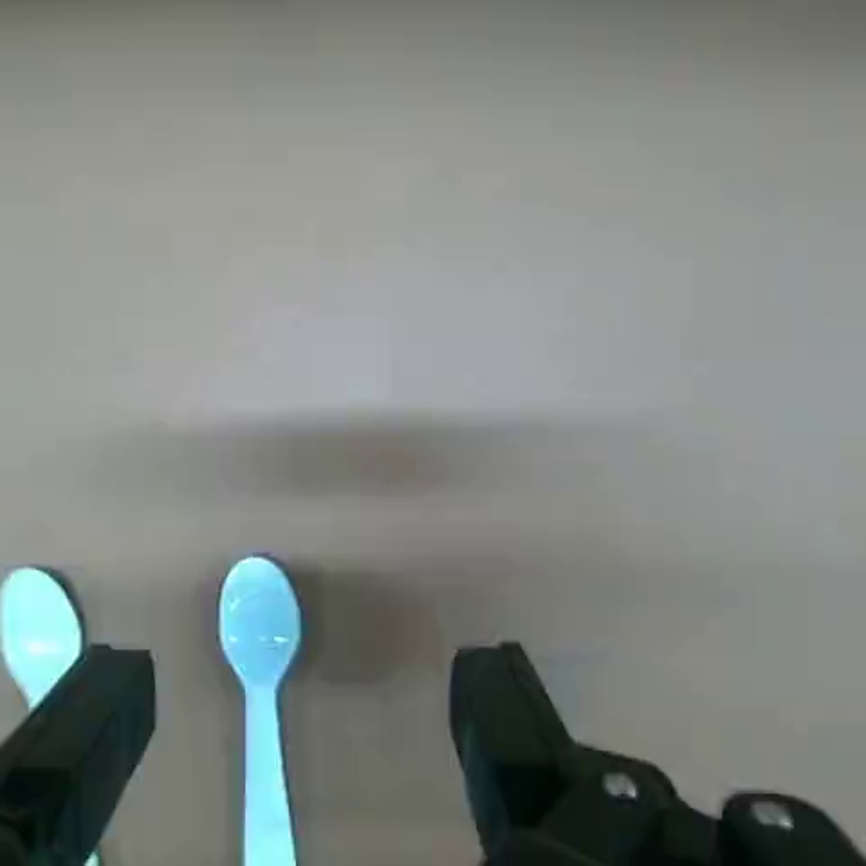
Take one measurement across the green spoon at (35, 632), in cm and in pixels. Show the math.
True size ≈ 3.7 cm
Edges: (1, 650), (80, 610)
Size in the image = √((80 − 1)² + (650 − 610)²) = 89 px
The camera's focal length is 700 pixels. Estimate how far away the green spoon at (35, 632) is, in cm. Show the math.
Depth = focal length × true size ÷ size in the image = 700 × 3.7 ÷ 89 = 29.1 cm
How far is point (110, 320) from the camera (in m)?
0.283
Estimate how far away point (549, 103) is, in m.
0.273
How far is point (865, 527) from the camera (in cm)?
28.1
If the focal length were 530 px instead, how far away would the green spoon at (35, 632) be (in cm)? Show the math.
Depth = focal length × true size ÷ size in the image = 530 × 3.7 ÷ 89 = 22.0 cm
